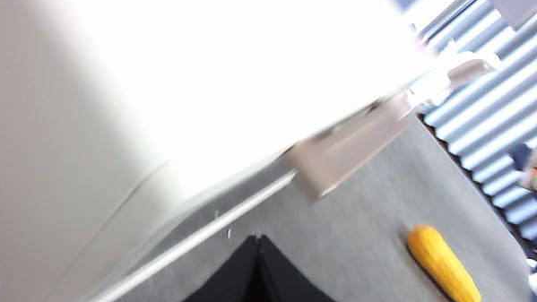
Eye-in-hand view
What move in the gripper's own frame would carry the fingertips to the blurred white oven in centimeters? Digits only. Positive means left and down and forward.
[3.6, -5.8, 2.4]

